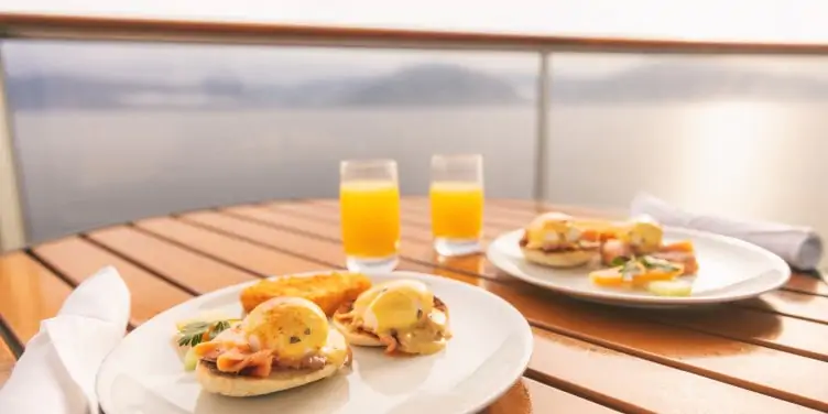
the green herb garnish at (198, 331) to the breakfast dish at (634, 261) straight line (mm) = 346
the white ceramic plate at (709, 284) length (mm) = 241
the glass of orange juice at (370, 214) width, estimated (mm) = 53
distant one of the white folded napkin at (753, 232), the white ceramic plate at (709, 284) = white folded napkin
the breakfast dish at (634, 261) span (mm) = 249
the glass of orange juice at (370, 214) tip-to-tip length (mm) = 101
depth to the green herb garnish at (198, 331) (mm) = 635
